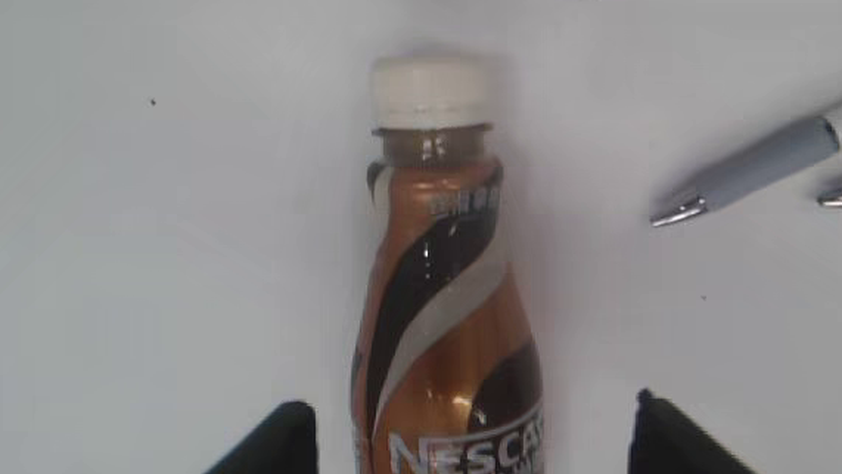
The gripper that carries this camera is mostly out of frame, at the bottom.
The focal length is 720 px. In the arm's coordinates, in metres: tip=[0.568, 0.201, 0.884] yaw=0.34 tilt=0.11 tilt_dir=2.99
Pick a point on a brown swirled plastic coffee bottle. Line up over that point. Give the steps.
Brown swirled plastic coffee bottle: at (446, 369)
Where the gripper would land: (499, 285)
Gap right in the picture: about -0.013 m
Gap up in the picture: about -0.020 m
Picture right, in the arm's axes = (cos(yaw), sin(yaw)) = (cos(0.34), sin(0.34)) = (0.943, 0.333)
Picture up, in the arm's axes = (-sin(yaw), cos(yaw)) = (-0.333, 0.943)
Move = gap right * picture right + gap up * picture up = -0.013 * (0.943, 0.333) + (-0.020) * (-0.333, 0.943) = (-0.006, -0.023) m
New position = tip + move = (0.568, 0.201) + (-0.006, -0.023) = (0.562, 0.178) m
Length of the move = sqrt((-0.006)^2 + (-0.023)^2) = 0.024 m
Lined up already (within 0.02 m)? 0.024 >= 0.02, so no
